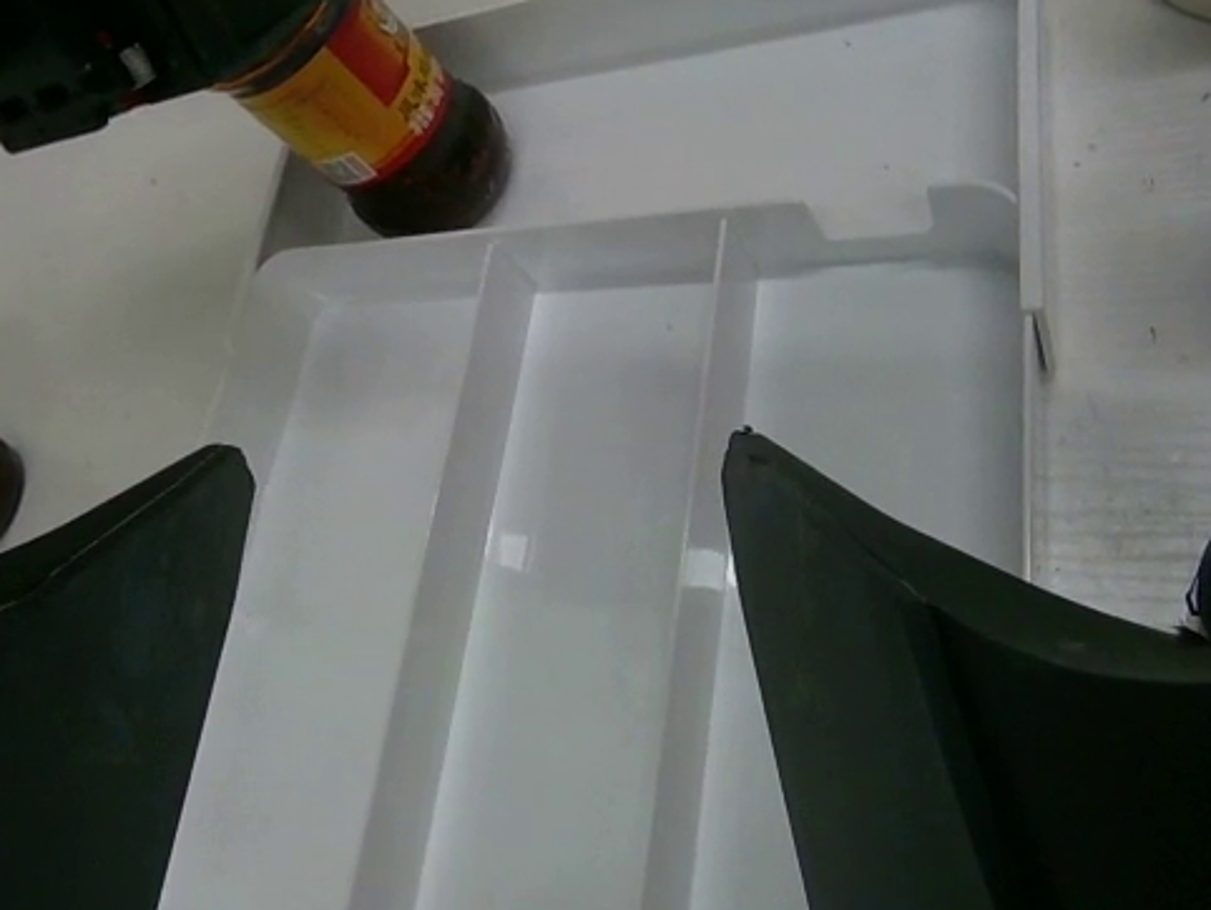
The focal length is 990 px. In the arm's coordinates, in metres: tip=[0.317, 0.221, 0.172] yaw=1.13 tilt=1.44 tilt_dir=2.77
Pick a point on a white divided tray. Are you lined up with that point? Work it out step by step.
White divided tray: at (890, 49)
Where the gripper would land if it went straight down: (780, 656)
Error right in the image ~ 0.067 m
Error up in the image ~ 0.183 m
Image right, in the arm's axes = (cos(yaw), sin(yaw)) = (cos(1.13), sin(1.13)) = (0.427, 0.904)
Image up, in the arm's axes = (-sin(yaw), cos(yaw)) = (-0.904, 0.427)
Move = error right * image right + error up * image up = 0.067 * (0.427, 0.904) + 0.183 * (-0.904, 0.427) = (-0.137, 0.139) m
Target = tip + move = (0.317, 0.221) + (-0.137, 0.139) = (0.180, 0.360) m
Distance to move = sqrt((-0.137)**2 + 0.139**2) = 0.195 m
Lined up (within 0.02 m)? 0.195 >= 0.02, so no
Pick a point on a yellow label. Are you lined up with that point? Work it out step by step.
Yellow label: at (368, 94)
Where the gripper would land if it went straight down: (780, 656)
Error right in the image ~ -0.082 m
Error up in the image ~ 0.168 m
Image right, in the arm's axes = (cos(yaw), sin(yaw)) = (cos(1.13), sin(1.13)) = (0.427, 0.904)
Image up, in the arm's axes = (-sin(yaw), cos(yaw)) = (-0.904, 0.427)
Move = error right * image right + error up * image up = -0.082 * (0.427, 0.904) + 0.168 * (-0.904, 0.427) = (-0.187, -0.002) m
Target = tip + move = (0.317, 0.221) + (-0.187, -0.002) = (0.130, 0.219) m
Distance to move = sqrt((-0.187)**2 + (-0.002)**2) = 0.187 m
Lined up (within 0.02 m)? 0.187 >= 0.02, so no
